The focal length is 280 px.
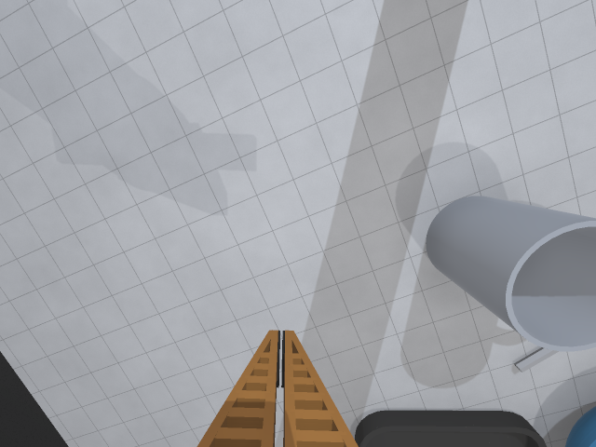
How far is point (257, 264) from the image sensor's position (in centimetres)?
24.3

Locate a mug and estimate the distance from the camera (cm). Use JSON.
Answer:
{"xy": [558, 279], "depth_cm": 19.7}

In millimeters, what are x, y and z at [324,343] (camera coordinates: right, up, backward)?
(23, -113, -262)

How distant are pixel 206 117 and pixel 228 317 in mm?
177

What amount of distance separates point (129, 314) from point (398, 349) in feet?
0.839

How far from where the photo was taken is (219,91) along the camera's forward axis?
21.1cm

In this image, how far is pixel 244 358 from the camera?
0.870ft

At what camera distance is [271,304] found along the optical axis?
0.253 meters

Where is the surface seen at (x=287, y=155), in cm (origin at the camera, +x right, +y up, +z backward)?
(-1.0, 5.4, -22.3)

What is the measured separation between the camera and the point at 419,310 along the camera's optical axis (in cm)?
25.5

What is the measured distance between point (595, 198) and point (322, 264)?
0.219 metres

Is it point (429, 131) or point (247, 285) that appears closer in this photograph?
point (429, 131)

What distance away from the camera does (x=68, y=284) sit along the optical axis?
24.6 centimetres

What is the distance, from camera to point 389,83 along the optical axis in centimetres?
21.2

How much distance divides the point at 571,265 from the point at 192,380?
322 millimetres

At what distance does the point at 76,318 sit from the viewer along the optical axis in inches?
10.02

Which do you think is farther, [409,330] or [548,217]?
[409,330]
